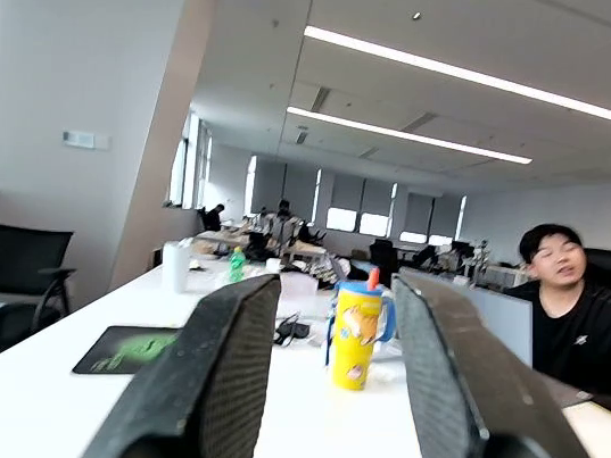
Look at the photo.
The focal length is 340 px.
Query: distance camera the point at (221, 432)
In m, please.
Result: 0.06 metres
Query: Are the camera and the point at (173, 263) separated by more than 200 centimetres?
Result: no
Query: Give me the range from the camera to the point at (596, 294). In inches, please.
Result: 42 inches
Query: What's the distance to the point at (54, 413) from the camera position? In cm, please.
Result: 48 centimetres
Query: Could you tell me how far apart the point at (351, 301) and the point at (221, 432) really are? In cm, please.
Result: 57 centimetres
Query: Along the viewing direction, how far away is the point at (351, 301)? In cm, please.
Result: 61 centimetres
